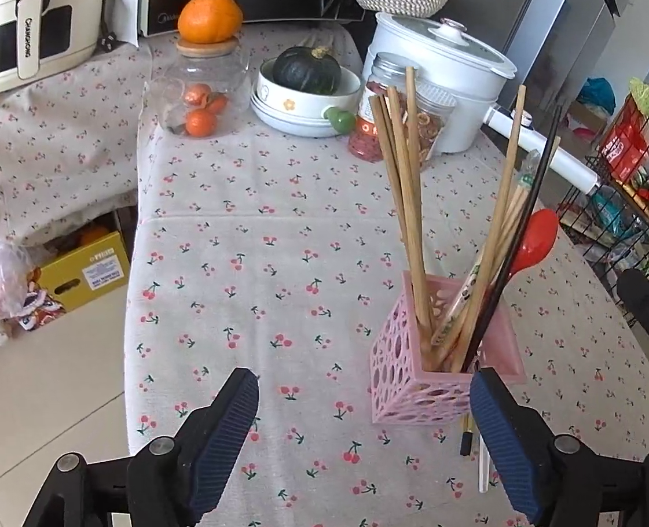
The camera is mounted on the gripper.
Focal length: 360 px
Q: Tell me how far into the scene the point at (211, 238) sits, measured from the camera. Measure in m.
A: 0.341 m
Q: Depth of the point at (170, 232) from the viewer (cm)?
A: 33.4 cm
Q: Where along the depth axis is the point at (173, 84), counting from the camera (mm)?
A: 384 mm
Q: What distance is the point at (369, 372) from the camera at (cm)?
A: 28.3 cm
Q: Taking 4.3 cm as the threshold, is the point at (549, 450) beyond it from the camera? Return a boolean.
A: True
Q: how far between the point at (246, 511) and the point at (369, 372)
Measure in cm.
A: 15.0 cm
